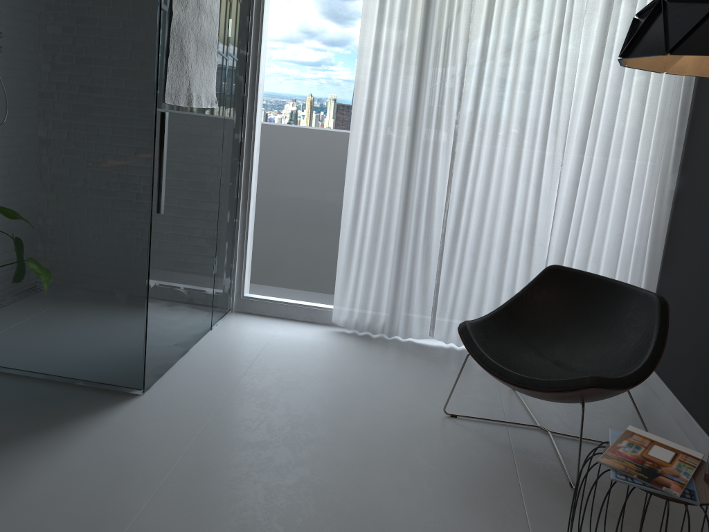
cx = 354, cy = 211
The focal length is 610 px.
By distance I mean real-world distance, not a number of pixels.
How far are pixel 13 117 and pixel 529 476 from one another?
2.63m

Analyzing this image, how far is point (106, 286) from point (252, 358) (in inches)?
35.7

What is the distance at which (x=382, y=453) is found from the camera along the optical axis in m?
2.49

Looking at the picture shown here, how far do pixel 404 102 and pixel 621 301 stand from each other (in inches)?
61.4

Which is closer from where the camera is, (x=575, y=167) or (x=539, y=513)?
(x=539, y=513)

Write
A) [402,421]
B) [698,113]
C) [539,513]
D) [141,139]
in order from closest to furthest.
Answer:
[539,513] → [141,139] → [402,421] → [698,113]

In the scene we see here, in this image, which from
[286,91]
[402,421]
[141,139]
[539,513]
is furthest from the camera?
[286,91]

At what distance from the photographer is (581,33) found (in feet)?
10.9

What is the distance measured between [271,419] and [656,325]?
5.61 feet

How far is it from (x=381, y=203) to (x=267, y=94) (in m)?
0.97

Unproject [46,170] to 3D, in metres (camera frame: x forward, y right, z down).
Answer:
(2.67, -1.34, -0.18)

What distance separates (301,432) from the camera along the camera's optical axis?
259 centimetres

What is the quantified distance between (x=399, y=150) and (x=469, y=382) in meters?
1.34

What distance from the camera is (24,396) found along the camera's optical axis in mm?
2654

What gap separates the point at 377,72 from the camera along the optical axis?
351 centimetres

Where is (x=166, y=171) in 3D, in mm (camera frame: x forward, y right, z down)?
(2723, -837, -178)

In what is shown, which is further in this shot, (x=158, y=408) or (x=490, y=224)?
(x=490, y=224)

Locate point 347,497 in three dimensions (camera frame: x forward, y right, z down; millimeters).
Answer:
(2190, -26, 1025)

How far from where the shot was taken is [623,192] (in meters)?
3.42

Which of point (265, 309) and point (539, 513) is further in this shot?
point (265, 309)

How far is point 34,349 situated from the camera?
281 cm

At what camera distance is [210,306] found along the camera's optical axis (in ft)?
11.6

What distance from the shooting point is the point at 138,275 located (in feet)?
8.80
